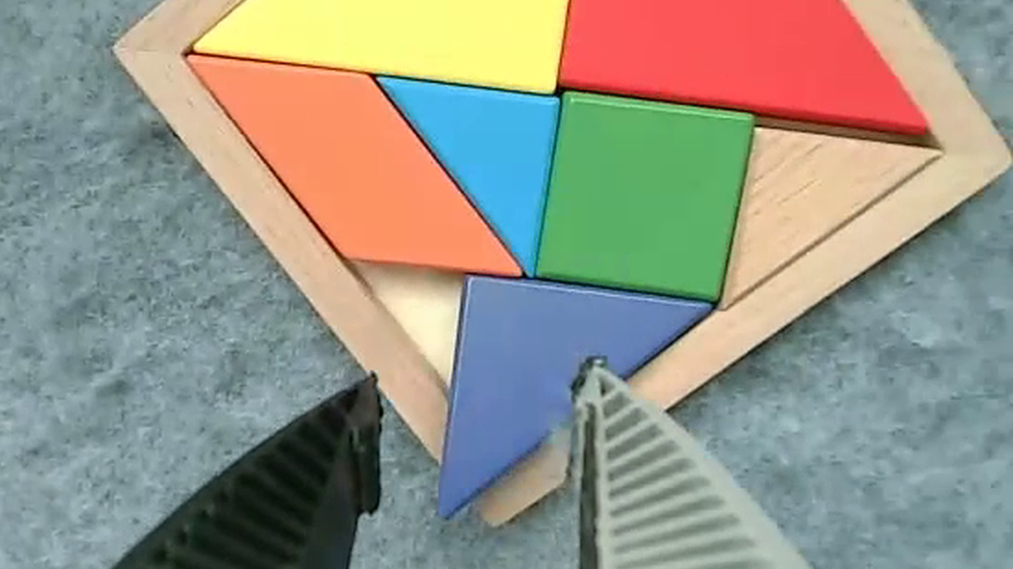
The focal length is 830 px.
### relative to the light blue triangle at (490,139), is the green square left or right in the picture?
right

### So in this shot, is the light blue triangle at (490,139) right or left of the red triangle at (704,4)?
left

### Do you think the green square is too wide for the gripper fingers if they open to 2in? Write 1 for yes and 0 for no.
0

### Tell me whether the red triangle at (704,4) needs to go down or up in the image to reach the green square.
down

